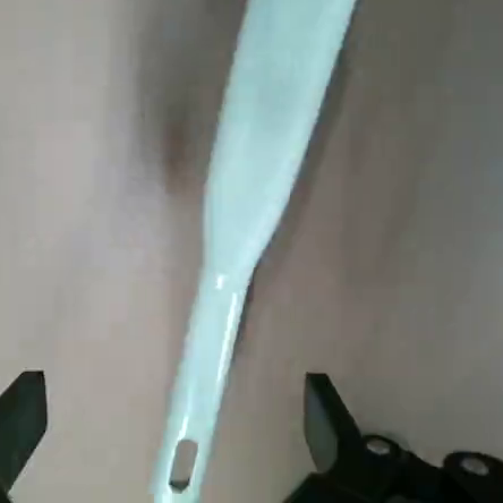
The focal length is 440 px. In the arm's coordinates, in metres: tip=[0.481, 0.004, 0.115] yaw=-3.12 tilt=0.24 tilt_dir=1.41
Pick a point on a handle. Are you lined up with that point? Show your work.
Handle: pixel (223, 299)
Where the gripper would land: (192, 291)
Error right in the picture ≈ 0.015 m
Error up in the picture ≈ 0.000 m
Picture right, in the arm's axes = (cos(yaw), sin(yaw)) = (cos(-3.12), sin(-3.12)) = (-1.000, -0.022)
Picture up, in the arm's axes = (-sin(yaw), cos(yaw)) = (0.022, -1.000)
Move = error right · picture right + error up · picture up = 0.015 · (-1.000, -0.022) + 0.000 · (0.022, -1.000) = (-0.015, 0.000) m
New position = tip + move = (0.481, 0.004) + (-0.015, 0.000) = (0.466, 0.004) m
Length of the move = √((-0.015)² + 0.000²) = 0.015 m
Lined up (within 0.02 m)? 0.015 < 0.02, so yes
